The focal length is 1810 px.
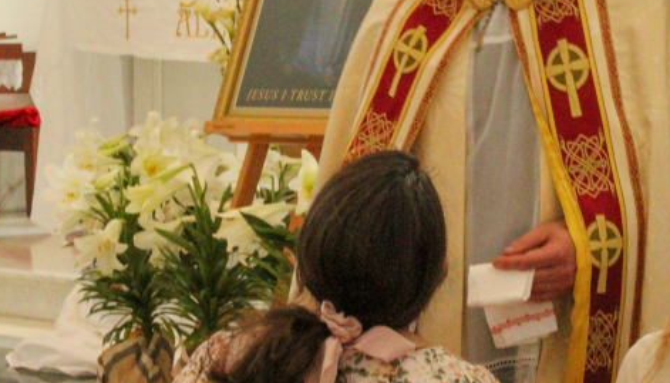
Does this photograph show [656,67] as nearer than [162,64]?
Yes

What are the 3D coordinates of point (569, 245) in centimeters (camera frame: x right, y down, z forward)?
(36, 8, 279)

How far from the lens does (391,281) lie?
2.02m

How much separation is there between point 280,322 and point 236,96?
2091mm

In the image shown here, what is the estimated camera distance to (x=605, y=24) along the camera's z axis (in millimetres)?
2901

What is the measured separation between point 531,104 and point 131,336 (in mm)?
1548

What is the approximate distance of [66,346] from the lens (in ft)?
17.6

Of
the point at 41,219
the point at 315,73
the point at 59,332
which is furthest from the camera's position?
the point at 41,219

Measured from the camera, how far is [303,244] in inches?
81.2

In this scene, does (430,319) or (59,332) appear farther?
(59,332)

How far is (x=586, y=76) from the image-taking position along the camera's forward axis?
2864 millimetres

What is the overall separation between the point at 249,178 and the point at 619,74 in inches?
47.8

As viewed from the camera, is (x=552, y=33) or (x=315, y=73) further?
(x=315, y=73)

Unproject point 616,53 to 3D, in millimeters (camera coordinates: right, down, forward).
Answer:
(452, -222, 2898)

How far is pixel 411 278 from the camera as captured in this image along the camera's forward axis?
204 cm

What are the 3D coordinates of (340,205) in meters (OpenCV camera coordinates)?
(0.01, 0.02, 2.02)

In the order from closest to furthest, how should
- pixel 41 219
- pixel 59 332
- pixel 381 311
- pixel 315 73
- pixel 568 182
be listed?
pixel 381 311, pixel 568 182, pixel 315 73, pixel 59 332, pixel 41 219

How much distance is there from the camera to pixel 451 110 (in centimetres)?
293

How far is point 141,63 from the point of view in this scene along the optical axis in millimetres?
8175

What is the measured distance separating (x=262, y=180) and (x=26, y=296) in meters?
2.53

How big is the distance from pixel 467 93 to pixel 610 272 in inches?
14.8

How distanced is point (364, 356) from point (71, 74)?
19.6 ft

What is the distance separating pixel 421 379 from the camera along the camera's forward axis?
6.69ft
